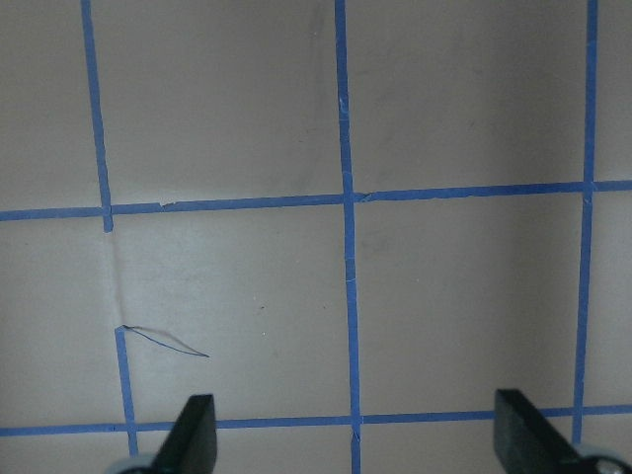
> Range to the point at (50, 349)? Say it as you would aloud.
Forty-nine centimetres.
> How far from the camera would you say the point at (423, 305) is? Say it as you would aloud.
Forty-eight centimetres.
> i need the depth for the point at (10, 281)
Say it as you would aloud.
Forty-eight centimetres.
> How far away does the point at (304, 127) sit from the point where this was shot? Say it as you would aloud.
Forty-five centimetres.
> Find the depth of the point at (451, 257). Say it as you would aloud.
Forty-seven centimetres.
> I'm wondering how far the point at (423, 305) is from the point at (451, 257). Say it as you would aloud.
Six centimetres.
